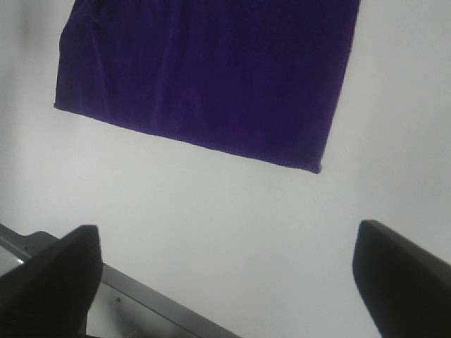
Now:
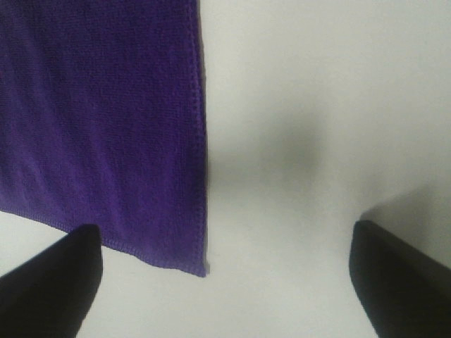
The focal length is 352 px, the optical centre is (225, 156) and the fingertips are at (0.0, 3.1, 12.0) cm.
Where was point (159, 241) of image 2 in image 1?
[292, 150]
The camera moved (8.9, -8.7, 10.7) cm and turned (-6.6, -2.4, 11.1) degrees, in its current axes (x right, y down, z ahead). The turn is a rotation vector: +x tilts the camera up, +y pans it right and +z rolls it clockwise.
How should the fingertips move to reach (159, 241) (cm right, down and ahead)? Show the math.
Match in image 1: (292, 150)
Lens distortion: small
Corrected for the turn = (292, 150) rotated by (6.6, 2.4, -11.1) degrees = (302, 95)
Disparity in y = 95 - 241 = -146 px
Pixels from centre = 95 - 156 = -61 px
Depth = (focal length · move down - pixels from centre · move ahead) / disparity = (352 · (-8.7) - (-61) · 10.7) / (-146) = (-3062.4 - (-652.7)) / (-146) = -2409.7 / (-146) = 16.5 cm
Right of the camera = (x - centre x) · depth / focal length = (159 - 225) · 16.5 / 352 = -3.1 cm
Down from the camera = (y - centre y) · depth / focal length = (241 - 156) · 16.5 / 352 = 4.0 cm
From the fingertips = (right, down, depth) - fingertips = (-3.1, 4.0, 16.5) - (0.0, 3.1, 12.0) = (-3.1, 0.9, 4.5) cm
Between the fingers? no
